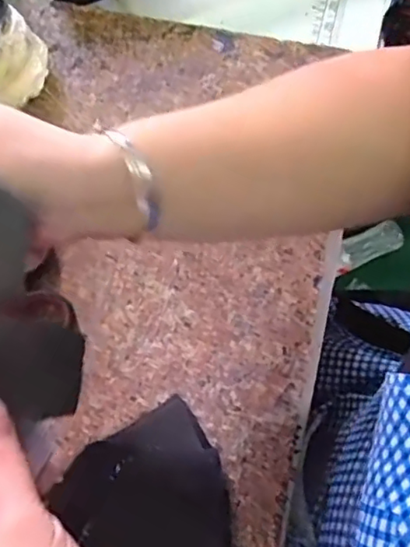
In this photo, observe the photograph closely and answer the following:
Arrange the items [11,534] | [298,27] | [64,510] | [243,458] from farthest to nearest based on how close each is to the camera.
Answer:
[298,27]
[243,458]
[64,510]
[11,534]

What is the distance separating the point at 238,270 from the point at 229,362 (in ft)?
0.21

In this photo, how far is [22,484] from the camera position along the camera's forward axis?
0.23 meters

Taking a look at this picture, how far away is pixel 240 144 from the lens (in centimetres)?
29.7

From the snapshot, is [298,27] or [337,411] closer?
[337,411]

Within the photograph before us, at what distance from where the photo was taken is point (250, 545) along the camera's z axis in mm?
335

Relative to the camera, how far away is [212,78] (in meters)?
0.46

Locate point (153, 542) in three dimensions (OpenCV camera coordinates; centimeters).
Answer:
(-2.8, 14.5, 32.2)

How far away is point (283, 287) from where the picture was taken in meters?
0.39

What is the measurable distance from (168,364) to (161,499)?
0.08 m

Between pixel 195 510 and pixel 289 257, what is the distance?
17.2 cm

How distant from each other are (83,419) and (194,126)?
189mm

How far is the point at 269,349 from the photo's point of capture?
0.38 metres

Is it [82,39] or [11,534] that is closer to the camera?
[11,534]

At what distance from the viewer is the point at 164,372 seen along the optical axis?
37.1 centimetres

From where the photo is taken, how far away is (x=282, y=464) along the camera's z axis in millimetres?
352

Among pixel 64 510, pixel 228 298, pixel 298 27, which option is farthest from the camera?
pixel 298 27

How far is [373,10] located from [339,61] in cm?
26.1

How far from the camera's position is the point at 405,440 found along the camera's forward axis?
0.717ft

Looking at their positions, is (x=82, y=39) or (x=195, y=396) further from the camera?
(x=82, y=39)

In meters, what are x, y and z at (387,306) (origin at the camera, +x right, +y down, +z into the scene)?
(0.157, 0.029, 0.517)

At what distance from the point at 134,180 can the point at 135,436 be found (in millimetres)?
149

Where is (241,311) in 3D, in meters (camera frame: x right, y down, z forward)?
(0.024, 0.025, 0.387)
